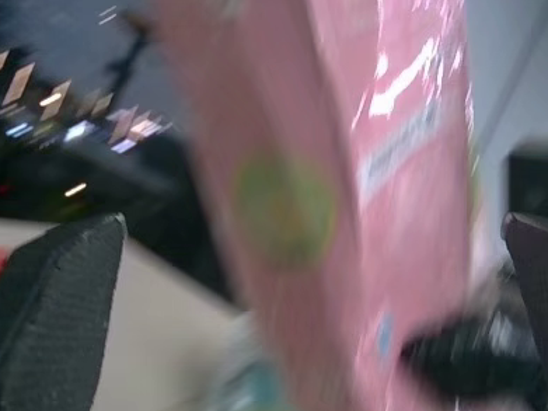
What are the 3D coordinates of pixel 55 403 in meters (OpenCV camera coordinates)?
(-0.027, 0.025, 0.069)

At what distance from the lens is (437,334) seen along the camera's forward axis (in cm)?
13.9

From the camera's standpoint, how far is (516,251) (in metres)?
0.10

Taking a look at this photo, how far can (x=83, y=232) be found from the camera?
8.2 centimetres

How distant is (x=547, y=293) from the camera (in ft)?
0.29

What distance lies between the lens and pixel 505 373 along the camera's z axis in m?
0.14

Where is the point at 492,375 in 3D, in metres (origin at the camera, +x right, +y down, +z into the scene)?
(0.052, 0.041, 0.134)

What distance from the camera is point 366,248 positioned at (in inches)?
4.44

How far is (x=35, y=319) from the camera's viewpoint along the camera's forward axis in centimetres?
6.4

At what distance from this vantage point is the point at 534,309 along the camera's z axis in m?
0.09

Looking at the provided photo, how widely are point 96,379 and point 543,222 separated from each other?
0.08 metres

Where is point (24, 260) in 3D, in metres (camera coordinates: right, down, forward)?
(-0.033, 0.007, 0.073)

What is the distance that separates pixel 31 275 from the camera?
0.07 metres

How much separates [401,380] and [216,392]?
416 mm
